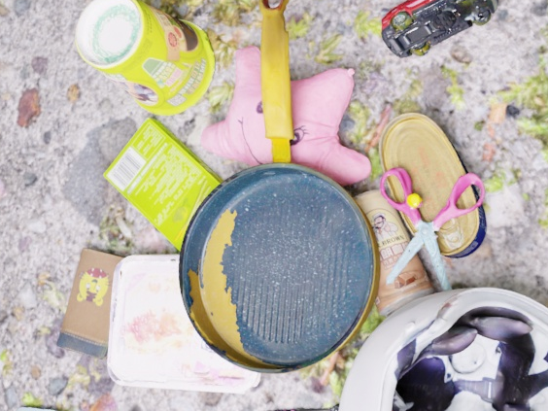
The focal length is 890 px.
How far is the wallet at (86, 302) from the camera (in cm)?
97.8
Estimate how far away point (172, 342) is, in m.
0.895
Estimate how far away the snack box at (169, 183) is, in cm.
96.9
